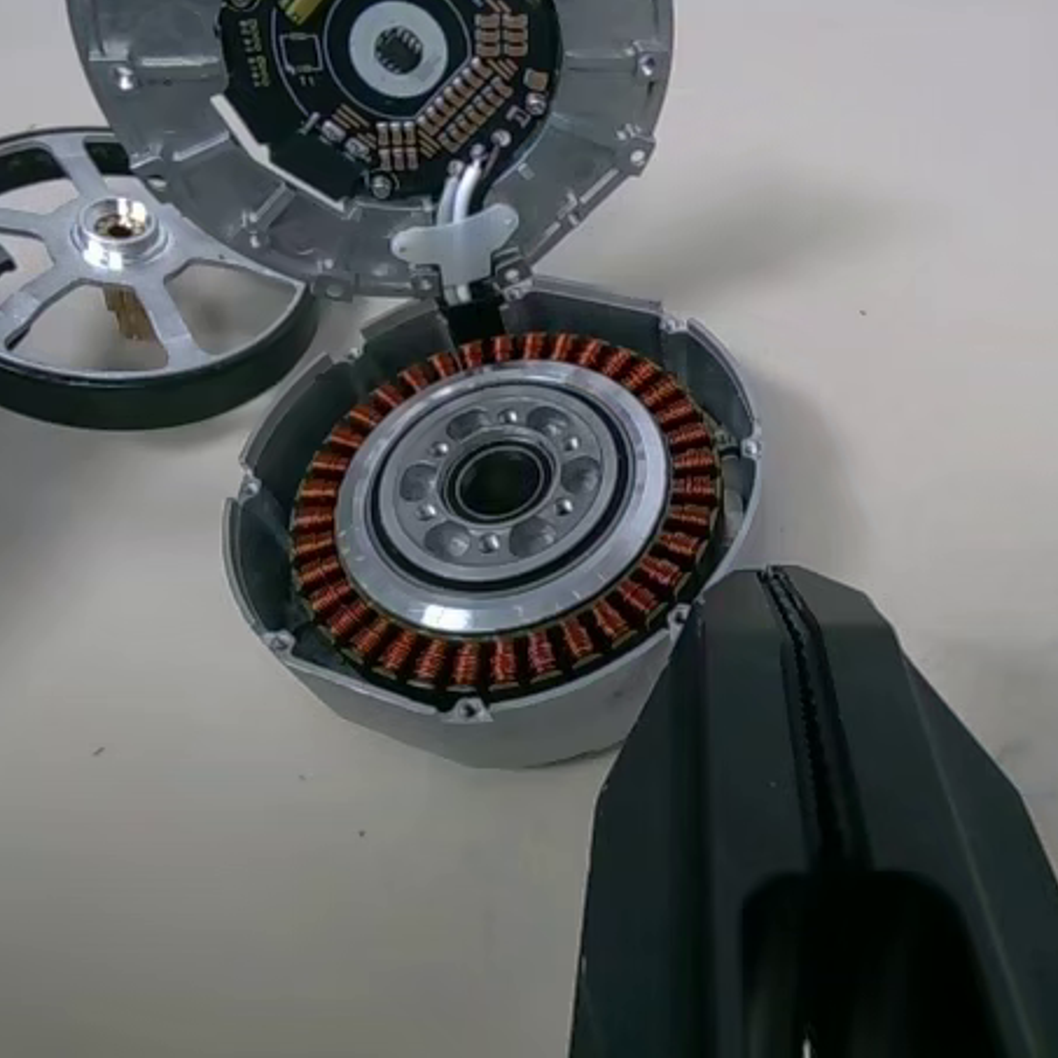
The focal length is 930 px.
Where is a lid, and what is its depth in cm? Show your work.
Location: (391, 113)
Edge pixels: (108, 117), (657, 117)
Span in the image = 657 - 108 = 549 px
Real span: about 9.0 cm
Depth = focal length * real span / span in the image = 930 * 9.0 / 549 = 15.2 cm
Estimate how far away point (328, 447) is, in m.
0.176
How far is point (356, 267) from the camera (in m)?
0.172
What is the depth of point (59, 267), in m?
0.198
